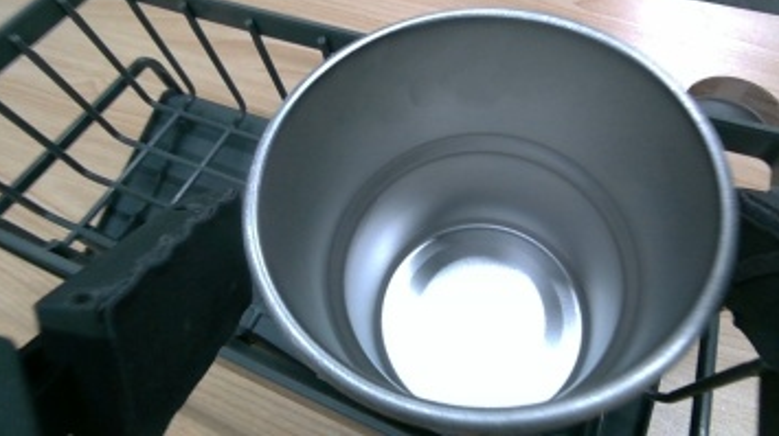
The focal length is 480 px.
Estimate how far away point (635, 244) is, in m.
0.099
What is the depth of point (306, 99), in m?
0.091
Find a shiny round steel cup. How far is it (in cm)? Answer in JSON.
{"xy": [490, 204], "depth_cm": 12.7}
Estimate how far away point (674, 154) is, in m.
0.086
